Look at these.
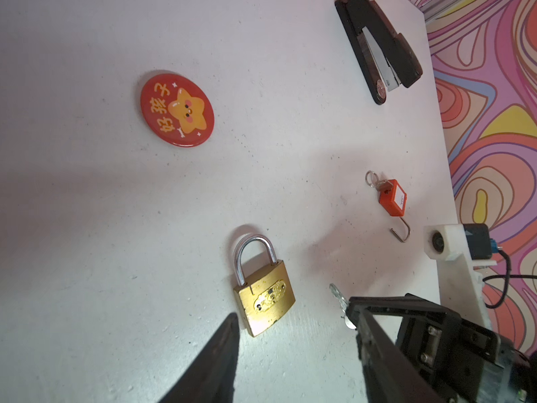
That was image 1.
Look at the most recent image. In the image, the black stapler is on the right.
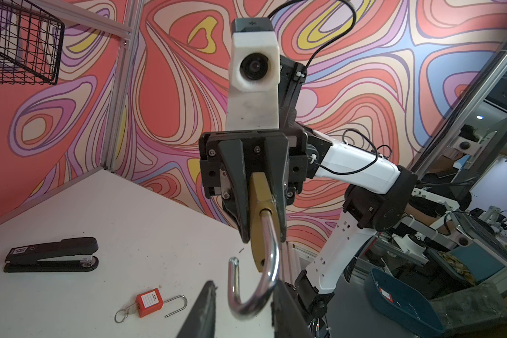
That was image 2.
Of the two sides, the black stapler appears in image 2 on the left.
